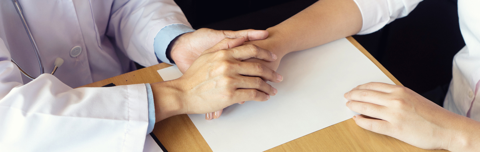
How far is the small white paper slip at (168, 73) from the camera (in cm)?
73.4
